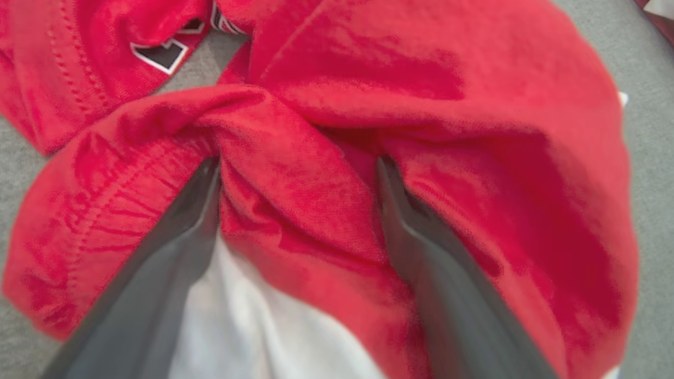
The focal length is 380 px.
> Does the surface at x=141, y=291 appear closer to the camera than the surface at x=306, y=181 in this picture? True or false?
true
> Quick one: depth of the surface at x=68, y=198?
78 mm
> What distance separates the surface at x=605, y=306 from the camera?
83 mm
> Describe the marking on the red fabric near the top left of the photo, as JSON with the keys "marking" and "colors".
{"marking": "part of a printed letter or number-like shape with an outline", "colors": ["black", "white"]}
> quick q: the garment at x=413, y=35 under 150 mm from the cam? True or false?
true
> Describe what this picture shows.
Two dark gripper fingers reach into crumpled red and white fabric, apparently clothing, lying on a grey surface.
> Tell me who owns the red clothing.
The photo can't show who owns the red clothing.
